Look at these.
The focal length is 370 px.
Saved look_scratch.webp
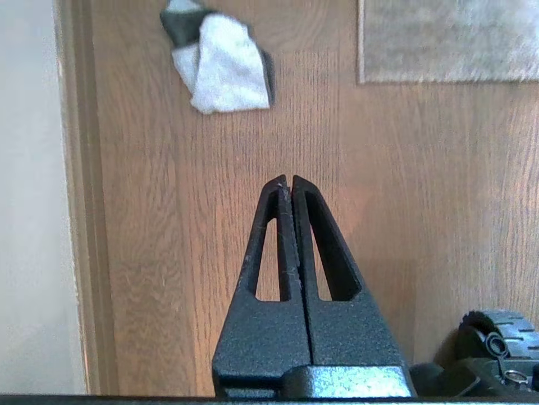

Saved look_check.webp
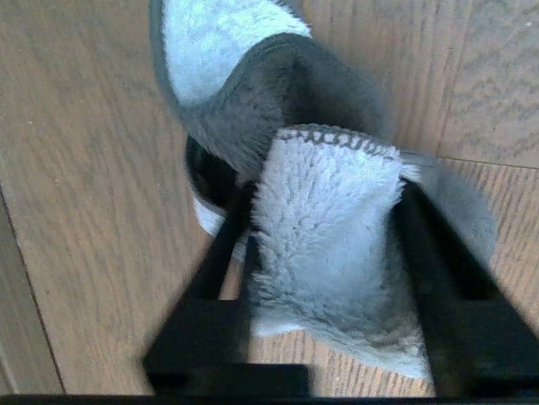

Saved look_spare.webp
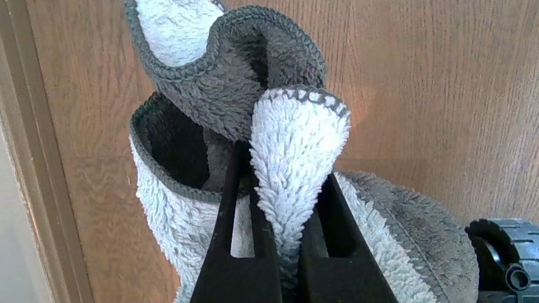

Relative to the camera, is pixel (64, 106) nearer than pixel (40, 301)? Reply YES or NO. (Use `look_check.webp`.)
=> YES
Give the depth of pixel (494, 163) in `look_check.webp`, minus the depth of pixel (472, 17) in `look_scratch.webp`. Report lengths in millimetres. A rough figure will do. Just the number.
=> -385
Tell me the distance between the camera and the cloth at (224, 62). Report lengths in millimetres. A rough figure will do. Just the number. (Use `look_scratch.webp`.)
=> 504
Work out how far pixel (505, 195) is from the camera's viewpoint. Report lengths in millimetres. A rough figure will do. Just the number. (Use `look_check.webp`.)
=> 160
